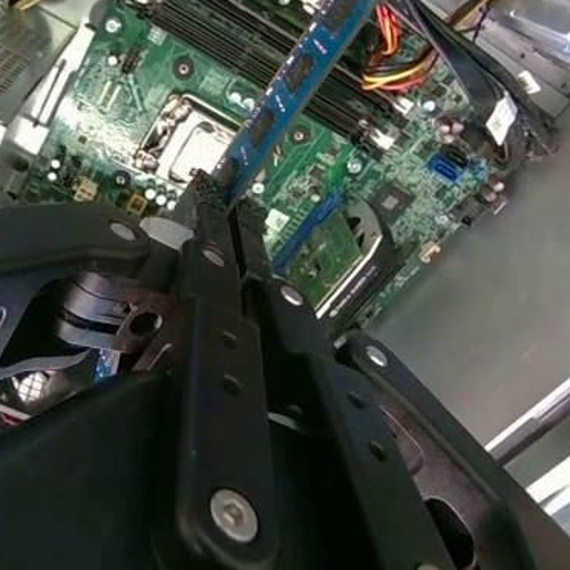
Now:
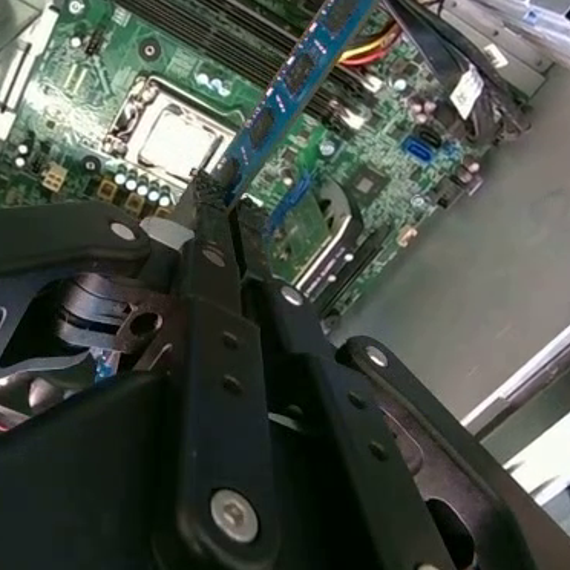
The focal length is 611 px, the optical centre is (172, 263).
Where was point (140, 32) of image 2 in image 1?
[174, 51]
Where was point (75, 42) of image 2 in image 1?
[112, 60]
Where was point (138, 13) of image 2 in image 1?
[174, 32]
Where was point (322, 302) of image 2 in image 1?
[345, 315]
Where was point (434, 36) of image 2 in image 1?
[471, 63]
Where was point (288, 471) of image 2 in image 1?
on the gripper
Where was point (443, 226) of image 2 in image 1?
[466, 243]
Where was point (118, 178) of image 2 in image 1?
[148, 193]
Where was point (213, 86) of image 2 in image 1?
[245, 105]
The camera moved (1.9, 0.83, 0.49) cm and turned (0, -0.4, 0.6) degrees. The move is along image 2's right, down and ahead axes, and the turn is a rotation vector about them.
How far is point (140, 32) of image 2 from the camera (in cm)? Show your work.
Match in image 1: (174, 51)
Lens distortion: small
With the camera's turn undone = (174, 51) rotated by (0, 0.4, -0.6) degrees = (176, 51)
Disparity in x = 176 − 140 = 36 px
Pixels from centre = 176 − 172 = 4 px
Depth = (focal length × move right − pixels from centre × move ahead) ÷ disparity = (611 × 1.9 − 4 × 0.49) ÷ 36 = (1160.9 − 1.96) ÷ 36 = 1158.94 ÷ 36 = 32.2 cm
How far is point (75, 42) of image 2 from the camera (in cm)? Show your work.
Match in image 1: (112, 60)
Lens distortion: small
With the camera's turn undone = (112, 60) rotated by (0, 0.4, -0.6) degrees = (114, 61)
Disparity in x = 114 − 75 = 39 px
Pixels from centre = 114 − 172 = -58 px
Depth = (focal length × move right − pixels from centre × move ahead) ÷ disparity = (611 × 1.9 − (-58) × 0.49) ÷ 39 = (1160.9 − (-28.42)) ÷ 39 = 1189.32 ÷ 39 = 30.5 cm
